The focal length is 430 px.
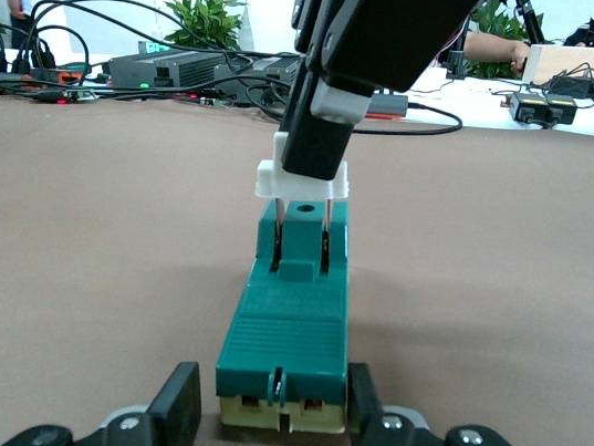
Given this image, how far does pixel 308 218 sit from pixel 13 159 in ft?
1.14

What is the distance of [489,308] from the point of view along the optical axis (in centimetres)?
21.9

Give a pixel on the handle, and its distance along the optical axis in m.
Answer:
(302,177), 0.182 m

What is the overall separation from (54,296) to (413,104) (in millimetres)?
568

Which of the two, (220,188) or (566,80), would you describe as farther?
(566,80)

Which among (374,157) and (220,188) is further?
(374,157)

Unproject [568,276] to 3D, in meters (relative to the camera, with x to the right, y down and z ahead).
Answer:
(0.163, 0.032, 0.250)

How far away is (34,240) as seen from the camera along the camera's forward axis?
10.54 inches

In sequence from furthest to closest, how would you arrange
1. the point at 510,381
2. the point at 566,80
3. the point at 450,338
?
the point at 566,80, the point at 450,338, the point at 510,381

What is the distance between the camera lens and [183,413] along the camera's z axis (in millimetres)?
134

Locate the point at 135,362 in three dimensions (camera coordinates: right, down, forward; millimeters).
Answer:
(-67, 58, 178)

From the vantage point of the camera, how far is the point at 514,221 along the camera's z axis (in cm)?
31.7

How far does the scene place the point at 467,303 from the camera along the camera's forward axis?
22.2cm

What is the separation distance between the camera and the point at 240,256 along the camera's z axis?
0.26 m

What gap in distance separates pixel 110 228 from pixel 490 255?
0.817 feet

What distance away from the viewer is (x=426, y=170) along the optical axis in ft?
1.37

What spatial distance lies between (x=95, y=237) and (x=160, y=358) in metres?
0.13

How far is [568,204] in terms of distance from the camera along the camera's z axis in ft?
1.16
